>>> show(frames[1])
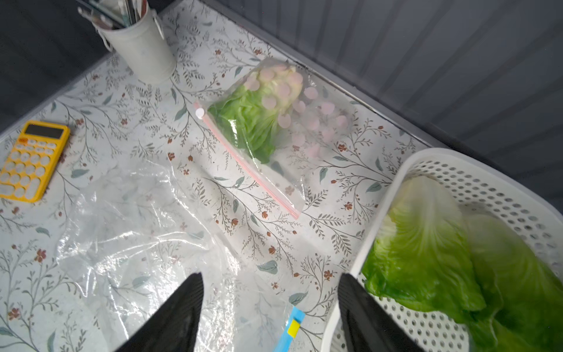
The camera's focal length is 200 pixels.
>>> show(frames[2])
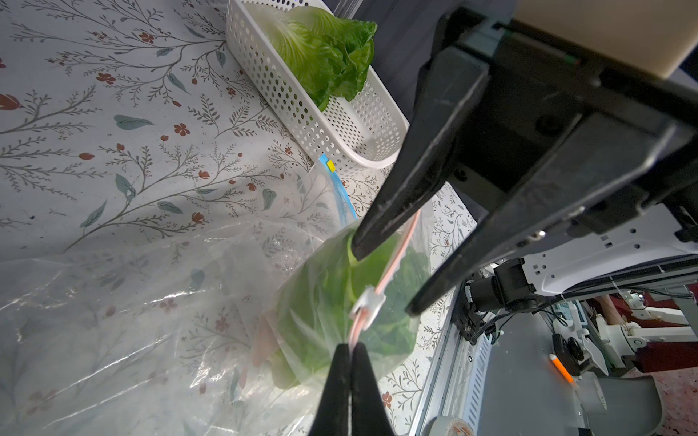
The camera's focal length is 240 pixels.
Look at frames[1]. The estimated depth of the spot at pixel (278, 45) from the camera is 18.2 inches.
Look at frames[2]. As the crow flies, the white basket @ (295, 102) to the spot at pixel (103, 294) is 11.4 inches.
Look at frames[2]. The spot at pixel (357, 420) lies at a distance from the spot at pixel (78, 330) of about 9.6 inches.
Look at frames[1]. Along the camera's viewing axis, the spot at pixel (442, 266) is 9.1 inches out.
